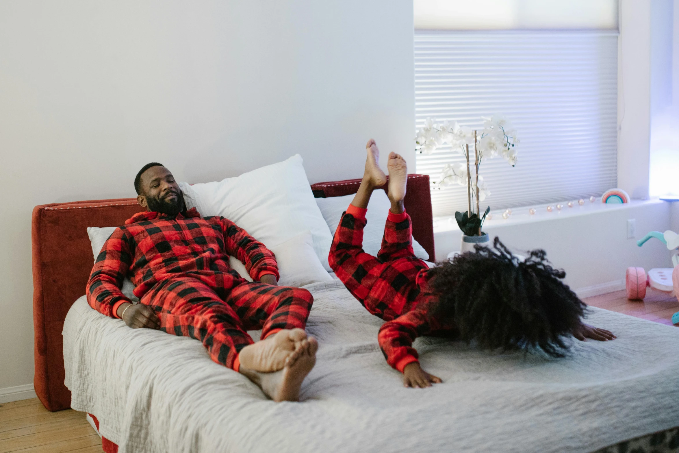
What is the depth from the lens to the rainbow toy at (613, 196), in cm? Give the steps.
Opposite edges: (601, 198), (629, 198)
Physical span across the view ≈ 19.4 cm
Span in the image = 629 - 601 = 28 px
Focal length ≈ 510 px
Depth = focal length · physical span / span in the image = 510 · 19.4 / 28 = 353.4 cm
